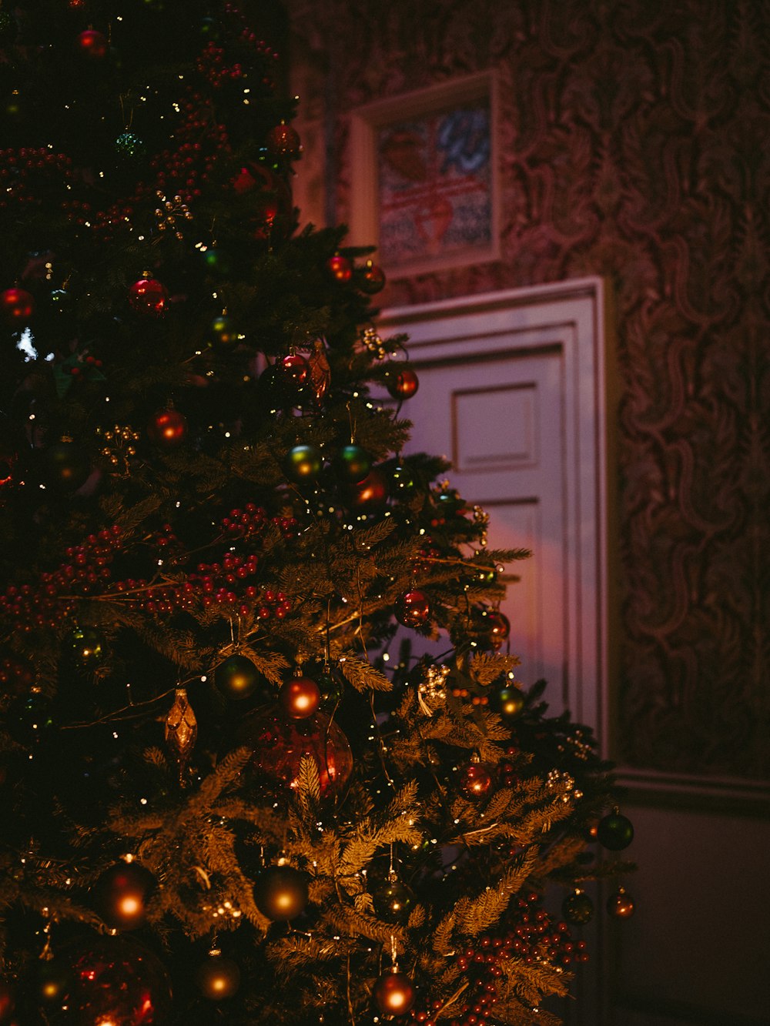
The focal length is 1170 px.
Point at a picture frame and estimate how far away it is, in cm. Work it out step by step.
Position in the image: (427, 178)
Edge pixels: (409, 276), (443, 83)
Apparent size = √((443 − 409)² + (276 − 83)²) = 196 px
Physical size ≈ 56.3 cm
Depth = focal length × physical size ÷ apparent size = 1170 × 56.3 ÷ 196 = 336.1 cm
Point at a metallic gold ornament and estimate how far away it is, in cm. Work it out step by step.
Position in the image: (181, 730)
Edge pixels: (180, 687), (182, 783)
Apparent size = √((182 − 180)² + (783 − 687)²) = 96 px
Physical size ≈ 11.8 cm
Depth = focal length × physical size ÷ apparent size = 1170 × 11.8 ÷ 96 = 143.8 cm
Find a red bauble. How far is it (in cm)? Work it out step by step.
Position in the image: (291, 750)
Edge pixels: (236, 740), (353, 763)
Apparent size = √((353 − 236)² + (763 − 740)²) = 119 px
Physical size ≈ 15.3 cm
Depth = focal length × physical size ÷ apparent size = 1170 × 15.3 ÷ 119 = 150.4 cm
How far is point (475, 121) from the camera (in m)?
3.253
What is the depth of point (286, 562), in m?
1.553
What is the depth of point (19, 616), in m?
1.354
